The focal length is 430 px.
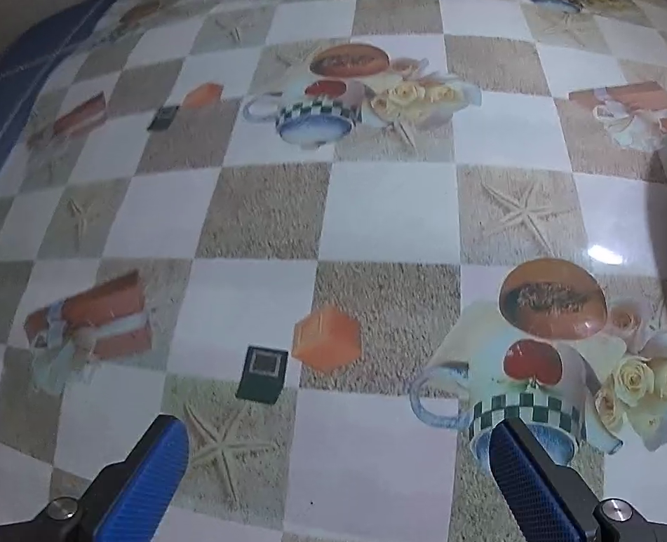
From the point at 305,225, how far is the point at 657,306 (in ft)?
0.600

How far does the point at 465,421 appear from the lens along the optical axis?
0.527 feet

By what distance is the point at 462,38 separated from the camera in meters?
0.266

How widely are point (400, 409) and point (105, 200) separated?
22.3 centimetres

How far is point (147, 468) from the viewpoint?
0.271 feet

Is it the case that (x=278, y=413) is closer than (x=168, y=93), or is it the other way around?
(x=278, y=413)

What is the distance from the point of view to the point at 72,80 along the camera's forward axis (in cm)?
33.4

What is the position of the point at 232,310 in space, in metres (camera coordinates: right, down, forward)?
(-0.048, 0.019, 0.201)

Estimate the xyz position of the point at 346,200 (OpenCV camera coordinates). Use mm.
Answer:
(6, -36, 219)

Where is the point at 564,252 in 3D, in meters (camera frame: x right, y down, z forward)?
(0.111, -0.011, 0.186)

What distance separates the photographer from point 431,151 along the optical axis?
225 mm

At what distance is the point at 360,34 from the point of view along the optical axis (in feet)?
0.930

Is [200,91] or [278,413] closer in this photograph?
[278,413]

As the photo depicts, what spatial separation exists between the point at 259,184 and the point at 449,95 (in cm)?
12.6

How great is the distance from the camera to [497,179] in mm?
211

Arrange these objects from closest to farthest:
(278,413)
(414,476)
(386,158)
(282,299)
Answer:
(414,476) < (278,413) < (282,299) < (386,158)

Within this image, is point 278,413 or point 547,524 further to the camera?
point 278,413

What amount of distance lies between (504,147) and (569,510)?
199 mm

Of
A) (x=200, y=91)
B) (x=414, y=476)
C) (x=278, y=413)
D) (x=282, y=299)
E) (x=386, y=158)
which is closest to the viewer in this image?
(x=414, y=476)

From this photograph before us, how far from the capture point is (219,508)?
15.9 centimetres

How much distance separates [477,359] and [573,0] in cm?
33.4

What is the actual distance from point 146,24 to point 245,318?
357 mm

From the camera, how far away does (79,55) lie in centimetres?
36.0
